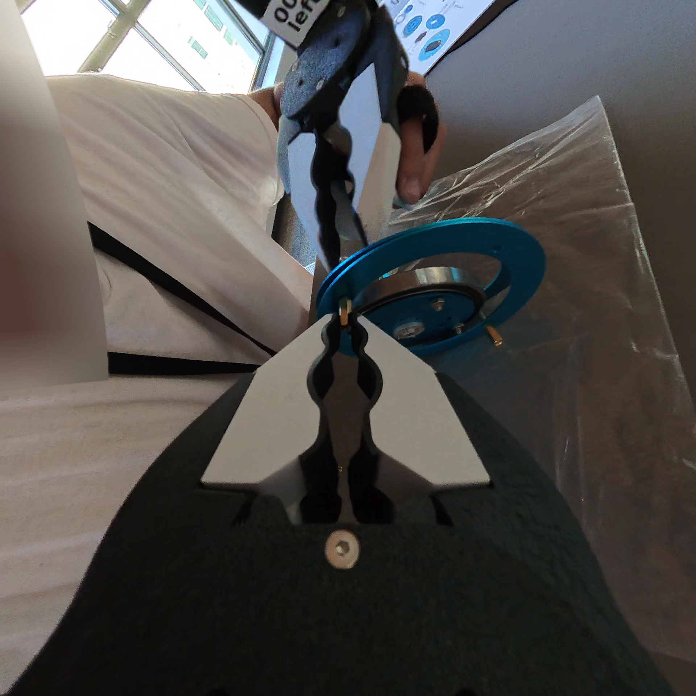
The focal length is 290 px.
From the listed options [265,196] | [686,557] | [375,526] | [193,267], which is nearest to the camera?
[375,526]

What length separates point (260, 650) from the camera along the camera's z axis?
0.039 meters

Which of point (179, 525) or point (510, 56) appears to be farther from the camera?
point (510, 56)

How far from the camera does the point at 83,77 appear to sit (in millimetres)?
244

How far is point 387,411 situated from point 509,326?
149 mm

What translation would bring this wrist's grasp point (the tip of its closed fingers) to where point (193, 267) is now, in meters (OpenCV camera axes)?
(-0.139, -0.058, 0.112)

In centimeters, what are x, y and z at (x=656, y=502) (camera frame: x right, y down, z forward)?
(13.4, 6.7, 12.7)

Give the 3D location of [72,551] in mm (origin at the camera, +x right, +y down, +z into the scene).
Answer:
(-153, 113, 162)

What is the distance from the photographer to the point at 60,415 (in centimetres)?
18.2

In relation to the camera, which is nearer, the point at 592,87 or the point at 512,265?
the point at 512,265

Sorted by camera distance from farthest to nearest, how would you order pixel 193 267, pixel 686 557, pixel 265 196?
pixel 265 196, pixel 193 267, pixel 686 557

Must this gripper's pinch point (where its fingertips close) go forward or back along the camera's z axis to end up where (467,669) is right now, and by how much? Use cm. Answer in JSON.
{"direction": "back", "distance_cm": 11.4}

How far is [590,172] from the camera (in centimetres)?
19.4

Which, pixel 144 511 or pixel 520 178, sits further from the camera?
pixel 520 178

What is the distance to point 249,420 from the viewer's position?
7.9 centimetres

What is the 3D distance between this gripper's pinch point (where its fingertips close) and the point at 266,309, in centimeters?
18.5

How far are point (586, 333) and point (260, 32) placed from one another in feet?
14.454

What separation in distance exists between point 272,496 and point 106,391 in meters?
0.203

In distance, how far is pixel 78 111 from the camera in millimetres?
232

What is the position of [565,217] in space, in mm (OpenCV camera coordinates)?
(144, -87, 194)

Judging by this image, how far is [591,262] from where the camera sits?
0.573 feet

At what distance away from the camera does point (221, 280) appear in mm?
281

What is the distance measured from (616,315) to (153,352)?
0.301m

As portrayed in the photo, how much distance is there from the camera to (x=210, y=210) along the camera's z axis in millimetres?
299

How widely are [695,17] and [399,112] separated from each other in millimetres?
207

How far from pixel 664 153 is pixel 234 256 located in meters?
0.328

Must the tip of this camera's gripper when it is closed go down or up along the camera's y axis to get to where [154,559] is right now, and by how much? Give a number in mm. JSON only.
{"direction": "down", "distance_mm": 53}
